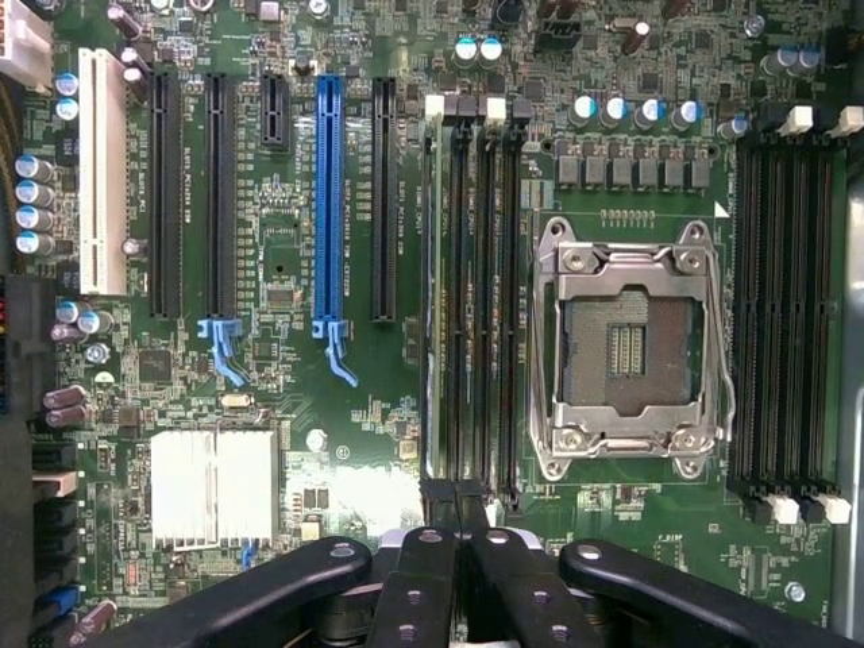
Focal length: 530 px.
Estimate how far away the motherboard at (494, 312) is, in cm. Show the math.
Actual size: about 30.8 cm
Endpoints: (53, 312), (841, 312)
Size in the image = 841 - 53 = 788 px
Distance = focal length * actual size / size in the image = 530 * 30.8 / 788 = 20.7 cm
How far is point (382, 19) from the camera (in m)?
0.204
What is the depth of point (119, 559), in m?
0.205
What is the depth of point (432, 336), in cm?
20.5
